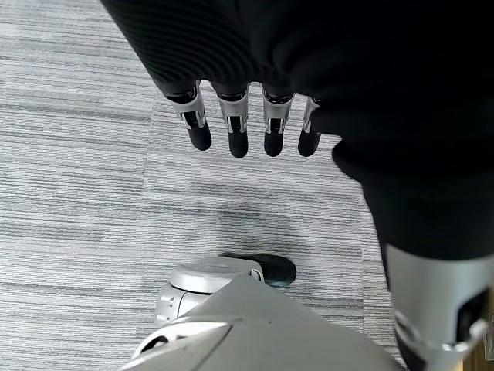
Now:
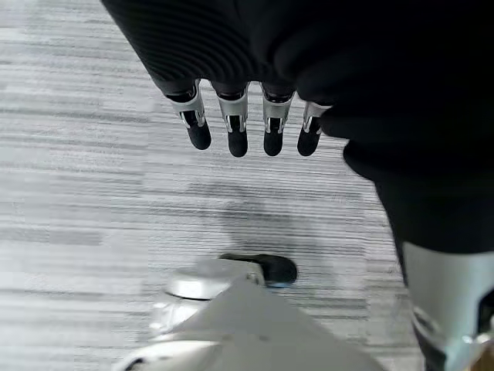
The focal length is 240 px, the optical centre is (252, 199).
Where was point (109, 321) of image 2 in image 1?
[109, 318]
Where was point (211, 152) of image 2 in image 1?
[211, 152]
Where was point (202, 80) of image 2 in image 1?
[203, 81]
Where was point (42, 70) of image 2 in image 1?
[43, 66]
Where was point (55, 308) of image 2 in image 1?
[55, 304]
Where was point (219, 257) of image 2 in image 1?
[219, 255]
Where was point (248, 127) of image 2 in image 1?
[249, 128]
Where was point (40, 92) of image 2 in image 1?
[40, 88]
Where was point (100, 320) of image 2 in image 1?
[100, 316]
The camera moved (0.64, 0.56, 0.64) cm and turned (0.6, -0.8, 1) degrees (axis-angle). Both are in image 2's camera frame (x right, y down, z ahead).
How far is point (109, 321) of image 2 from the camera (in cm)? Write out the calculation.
Same point in image 1: (109, 318)
Lens distortion: small
Without the rotation = (109, 318) rotated by (-0.6, 0.8, -1) degrees = (115, 323)
Shift in x = 115 - 109 = 6 px, too small to triangulate
Depth ≈ 50.7 cm
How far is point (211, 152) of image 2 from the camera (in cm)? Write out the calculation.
Same point in image 1: (211, 152)
Lens distortion: small
Without the rotation = (211, 152) rotated by (-0.6, 0.8, -1) degrees = (214, 155)
Shift in x = 214 - 211 = 3 px, too small to triangulate
Depth ≈ 57.7 cm
